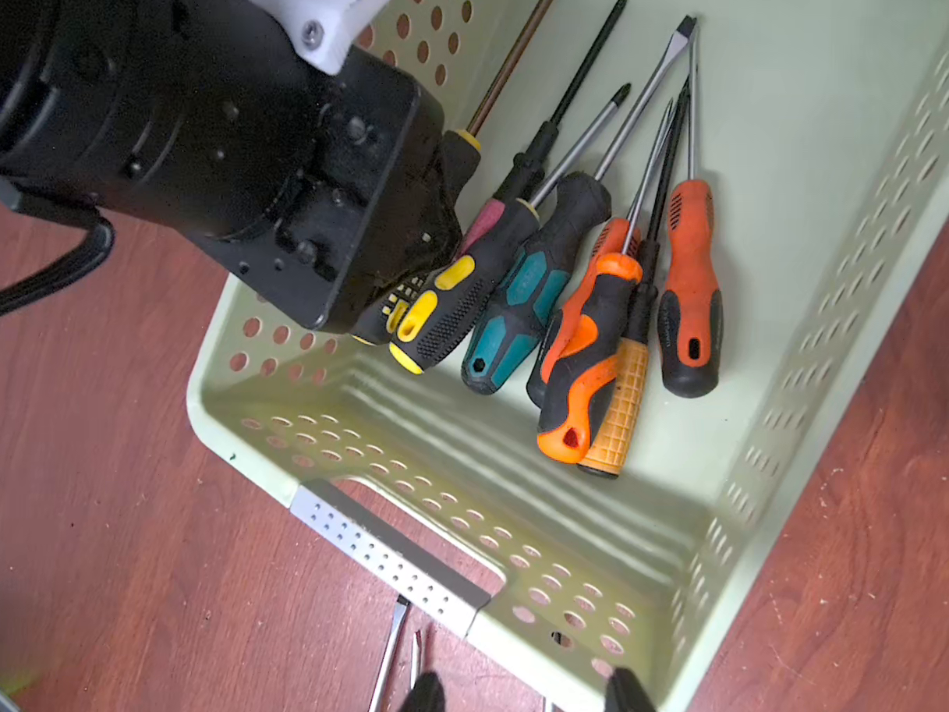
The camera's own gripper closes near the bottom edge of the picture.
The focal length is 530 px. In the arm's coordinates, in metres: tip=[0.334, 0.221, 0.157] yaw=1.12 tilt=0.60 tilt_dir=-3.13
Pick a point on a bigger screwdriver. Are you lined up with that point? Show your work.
Bigger screwdriver: pixel (515, 320)
Where the gripper would land if lowered straight down: (631, 551)
Offset right in the image ≈ -0.045 m
Offset up in the image ≈ 0.094 m
Image right, in the arm's axes = (cos(yaw), sin(yaw)) = (cos(1.12), sin(1.12)) = (0.436, 0.900)
Image up, in the arm's axes = (-sin(yaw), cos(yaw)) = (-0.900, 0.436)
Move = offset right × image right + offset up × image up = -0.045 × (0.436, 0.900) + 0.094 × (-0.900, 0.436) = (-0.104, 0.000) m
Goal = tip + move = (0.334, 0.221) + (-0.104, 0.000) = (0.230, 0.221) m
Length of the move = √((-0.104)² + 0.000²) = 0.104 m
Lined up (within 0.02 m)? 0.104 ≥ 0.02, so no
